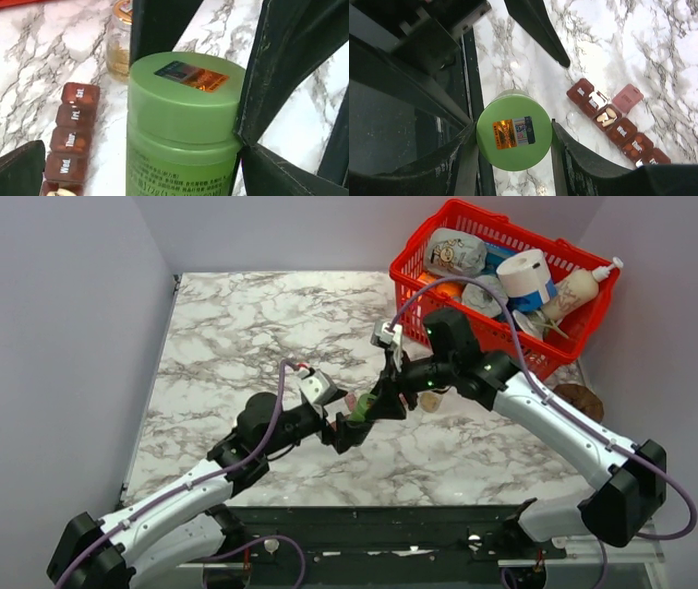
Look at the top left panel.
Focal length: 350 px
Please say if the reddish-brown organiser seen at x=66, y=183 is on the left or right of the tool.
Left
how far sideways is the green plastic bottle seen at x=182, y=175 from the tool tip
Right: 1.6 cm
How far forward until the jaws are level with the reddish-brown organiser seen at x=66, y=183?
Around 7.3 cm
